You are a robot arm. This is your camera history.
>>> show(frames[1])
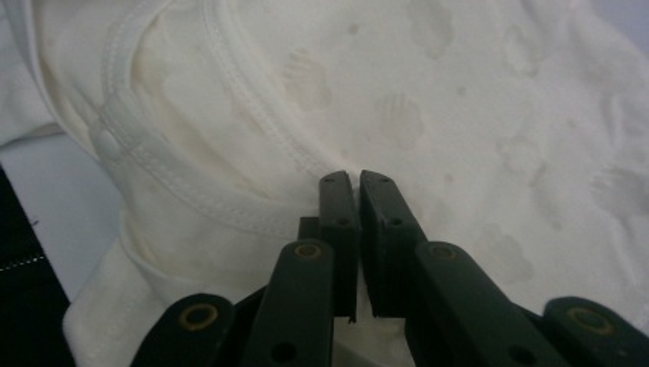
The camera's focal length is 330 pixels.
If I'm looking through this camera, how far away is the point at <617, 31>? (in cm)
I'd estimate 12.2 cm.
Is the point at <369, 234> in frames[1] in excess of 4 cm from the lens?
Yes
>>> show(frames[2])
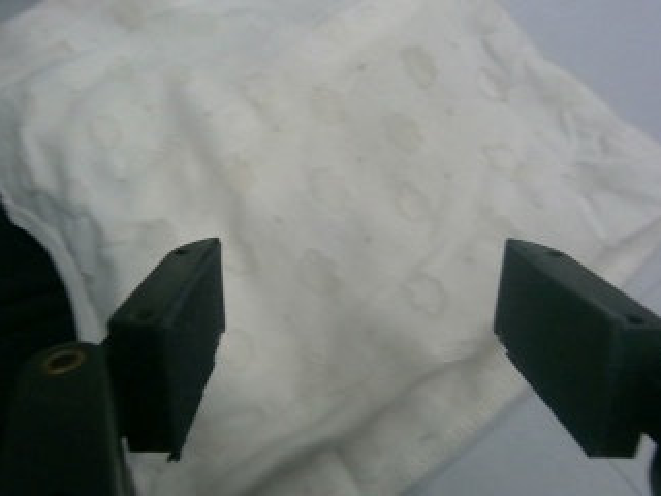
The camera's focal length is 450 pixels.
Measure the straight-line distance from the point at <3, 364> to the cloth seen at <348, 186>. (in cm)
Close to 16.0 cm.
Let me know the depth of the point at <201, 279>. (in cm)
Estimated at 8.8 cm.
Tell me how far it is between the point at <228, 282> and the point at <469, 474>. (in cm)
~10.9 cm
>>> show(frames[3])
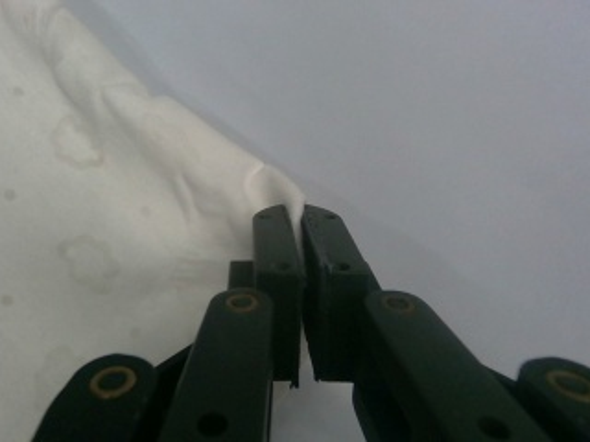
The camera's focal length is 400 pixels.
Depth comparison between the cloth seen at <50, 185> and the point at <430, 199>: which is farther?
The more distant is the point at <430, 199>.
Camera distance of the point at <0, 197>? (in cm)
Its depth is about 9.0 cm.
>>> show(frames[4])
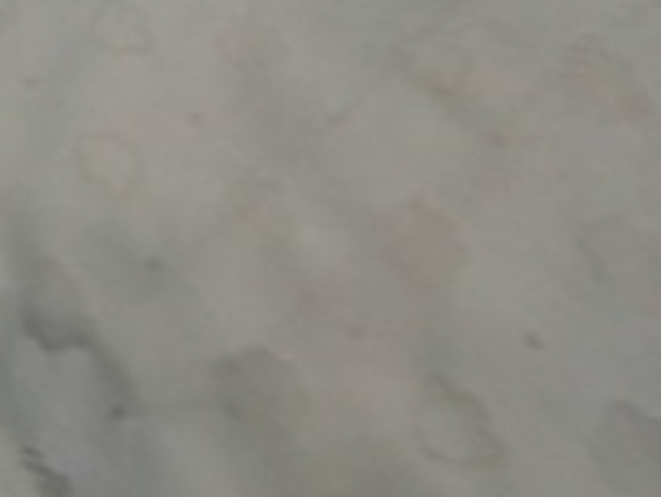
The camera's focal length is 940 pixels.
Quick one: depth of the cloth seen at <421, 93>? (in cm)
19.9 cm from the camera.
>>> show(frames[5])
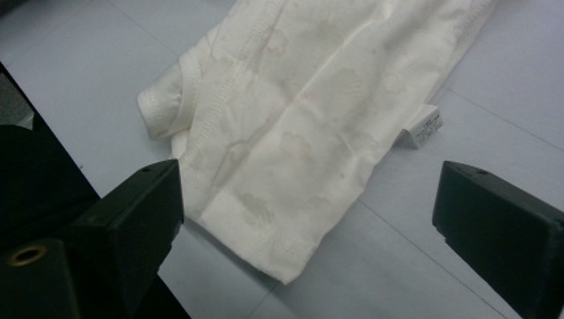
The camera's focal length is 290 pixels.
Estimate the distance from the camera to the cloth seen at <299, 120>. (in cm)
About 15.9 cm from the camera.
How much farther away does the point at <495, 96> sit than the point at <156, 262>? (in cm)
I'd say 9.6 cm.
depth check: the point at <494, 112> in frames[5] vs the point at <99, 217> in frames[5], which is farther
Probably the point at <494, 112> in frames[5].
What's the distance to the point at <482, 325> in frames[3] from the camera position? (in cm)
About 12.8 cm from the camera.
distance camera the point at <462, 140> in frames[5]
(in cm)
16.6 cm from the camera.
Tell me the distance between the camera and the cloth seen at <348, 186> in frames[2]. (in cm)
It's about 18.7 cm away.
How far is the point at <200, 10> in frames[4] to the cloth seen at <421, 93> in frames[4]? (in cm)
It's about 5.5 cm.
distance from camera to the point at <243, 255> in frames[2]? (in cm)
17.6 cm.
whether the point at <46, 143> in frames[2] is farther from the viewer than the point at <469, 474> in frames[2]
Yes
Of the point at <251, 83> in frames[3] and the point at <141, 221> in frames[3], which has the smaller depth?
Going with the point at <141, 221> in frames[3].
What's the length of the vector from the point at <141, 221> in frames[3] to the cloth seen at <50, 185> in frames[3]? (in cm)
I'd say 2.4 cm.
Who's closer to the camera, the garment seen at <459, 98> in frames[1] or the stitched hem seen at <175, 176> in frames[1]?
Closer: the stitched hem
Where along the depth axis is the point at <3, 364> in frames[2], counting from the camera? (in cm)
Depth: 18.0 cm.
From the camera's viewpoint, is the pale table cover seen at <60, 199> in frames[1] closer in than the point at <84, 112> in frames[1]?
No
